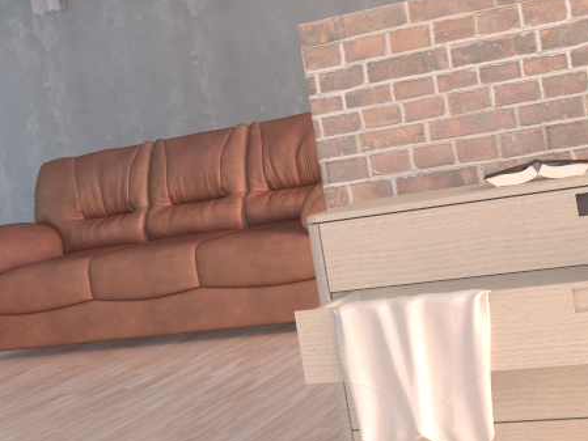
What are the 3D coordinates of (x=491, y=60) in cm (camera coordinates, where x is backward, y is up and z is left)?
(-269, 36, -45)

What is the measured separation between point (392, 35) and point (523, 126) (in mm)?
371

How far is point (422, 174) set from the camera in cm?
277

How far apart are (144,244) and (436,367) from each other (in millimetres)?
3535

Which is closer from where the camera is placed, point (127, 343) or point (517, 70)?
point (517, 70)

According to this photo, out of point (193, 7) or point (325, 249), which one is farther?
point (193, 7)

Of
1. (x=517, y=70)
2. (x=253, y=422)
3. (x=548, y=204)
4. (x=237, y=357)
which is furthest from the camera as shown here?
(x=237, y=357)

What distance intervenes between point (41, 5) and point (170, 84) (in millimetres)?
959

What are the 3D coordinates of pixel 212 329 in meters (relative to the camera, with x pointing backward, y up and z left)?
(-5.14, -0.48, 0.36)

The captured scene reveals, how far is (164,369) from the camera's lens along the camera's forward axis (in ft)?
15.0

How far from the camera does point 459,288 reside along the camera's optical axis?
245 cm

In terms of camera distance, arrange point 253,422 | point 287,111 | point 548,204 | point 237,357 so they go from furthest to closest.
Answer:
1. point 287,111
2. point 237,357
3. point 253,422
4. point 548,204

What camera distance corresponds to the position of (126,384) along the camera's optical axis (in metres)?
4.37

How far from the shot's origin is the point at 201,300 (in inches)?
203

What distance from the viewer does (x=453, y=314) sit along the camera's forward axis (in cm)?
208

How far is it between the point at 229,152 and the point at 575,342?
393 centimetres

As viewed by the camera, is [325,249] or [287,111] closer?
[325,249]

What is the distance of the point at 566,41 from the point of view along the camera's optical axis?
2631mm

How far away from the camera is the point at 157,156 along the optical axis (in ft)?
19.7

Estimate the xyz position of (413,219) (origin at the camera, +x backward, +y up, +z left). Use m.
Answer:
(-2.32, 0.00, -0.23)

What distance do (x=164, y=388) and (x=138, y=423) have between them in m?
0.56

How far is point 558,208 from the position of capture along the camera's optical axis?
2.22m

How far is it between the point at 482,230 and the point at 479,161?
48 centimetres
